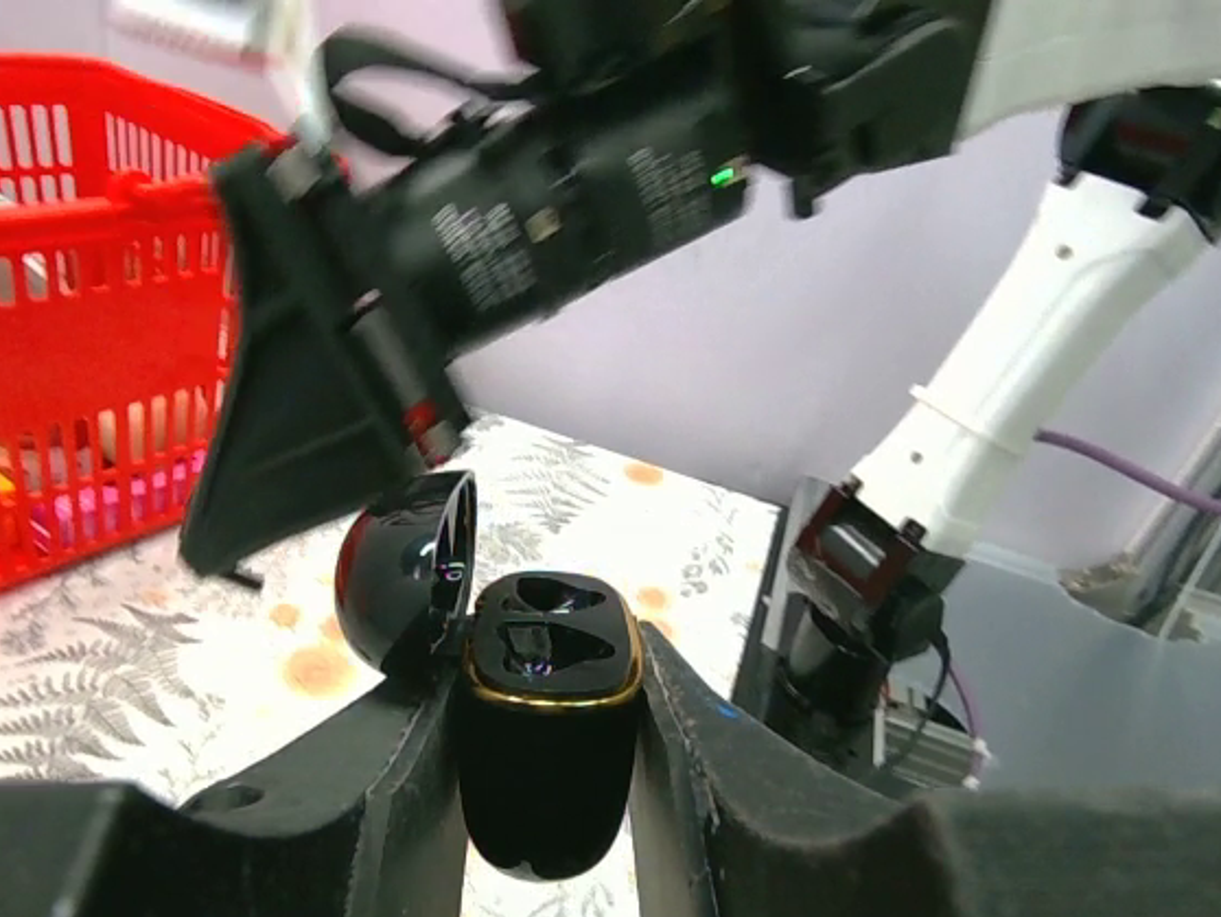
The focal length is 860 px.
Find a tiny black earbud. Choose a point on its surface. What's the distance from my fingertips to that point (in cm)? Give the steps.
Where the fingertips would meet: at (550, 637), depth ~ 14.9 cm
Tiny black earbud: at (548, 699), depth ~ 11.1 cm
Ahead = object depth - fingertip depth = 11.1 - 14.9 = -3.8 cm
Right of the fingertips ~ 0.0 cm
Down from the fingertips ~ 0.3 cm
Straight-line distance = sqrt(ahead**2 + right**2 + down**2) = sqrt((-3.8)**2 + 0.0**2 + 0.3**2) = 3.8 cm
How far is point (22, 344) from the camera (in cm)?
43.3
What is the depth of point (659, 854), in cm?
8.6
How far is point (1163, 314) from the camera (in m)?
0.641
